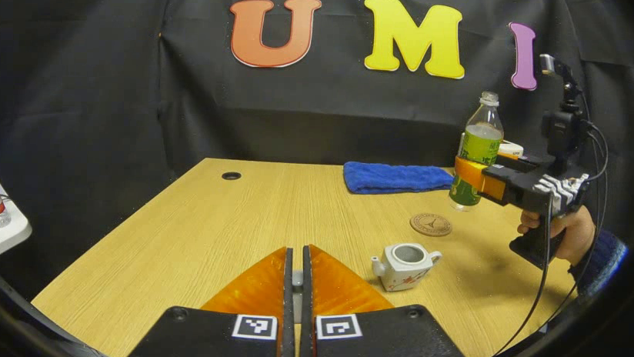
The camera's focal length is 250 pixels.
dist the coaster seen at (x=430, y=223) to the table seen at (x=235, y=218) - 39.3 centimeters
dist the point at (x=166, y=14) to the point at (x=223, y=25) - 24.4 centimeters
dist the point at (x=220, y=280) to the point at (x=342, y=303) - 25.3 centimeters
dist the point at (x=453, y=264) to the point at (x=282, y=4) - 92.3 centimeters
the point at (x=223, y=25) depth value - 63.5 centimeters
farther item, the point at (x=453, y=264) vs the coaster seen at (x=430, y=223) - The coaster seen at (x=430, y=223)
